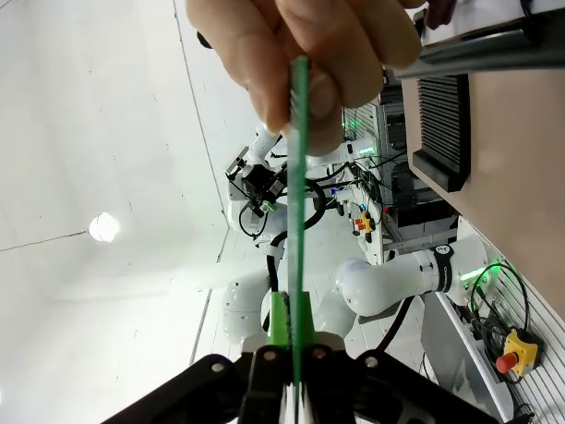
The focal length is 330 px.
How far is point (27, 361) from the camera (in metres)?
2.92

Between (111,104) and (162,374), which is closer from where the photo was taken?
(162,374)

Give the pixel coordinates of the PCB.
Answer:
(298, 202)

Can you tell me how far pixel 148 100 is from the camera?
4.45 meters

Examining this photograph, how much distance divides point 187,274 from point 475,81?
14.417 ft

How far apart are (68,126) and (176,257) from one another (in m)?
2.79

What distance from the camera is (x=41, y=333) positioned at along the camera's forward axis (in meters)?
3.39

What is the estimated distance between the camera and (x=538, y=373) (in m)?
0.51

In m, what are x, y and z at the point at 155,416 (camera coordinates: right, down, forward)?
(-0.035, 0.056, 0.075)

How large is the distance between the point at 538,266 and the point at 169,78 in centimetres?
486.3

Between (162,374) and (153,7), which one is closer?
(162,374)

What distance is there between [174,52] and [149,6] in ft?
2.67

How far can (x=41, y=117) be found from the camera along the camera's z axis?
13.906 feet

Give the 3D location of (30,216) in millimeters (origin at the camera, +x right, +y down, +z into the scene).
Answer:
(-3865, 52, 4046)

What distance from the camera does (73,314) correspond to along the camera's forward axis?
373.4cm

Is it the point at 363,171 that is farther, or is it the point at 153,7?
the point at 153,7

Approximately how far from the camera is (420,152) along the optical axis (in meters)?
0.69

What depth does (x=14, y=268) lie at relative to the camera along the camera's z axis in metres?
3.61
